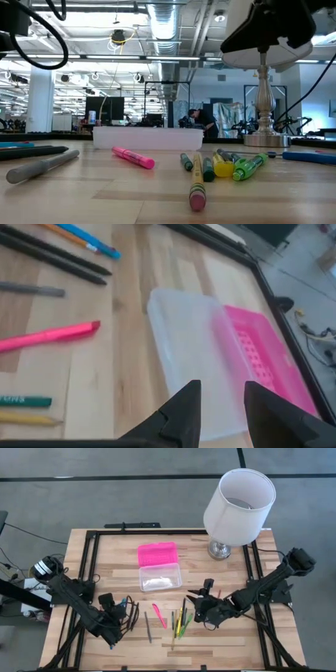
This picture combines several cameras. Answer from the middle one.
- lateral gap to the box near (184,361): 1.3 inches to the left.
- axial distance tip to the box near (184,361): 8.6 inches.
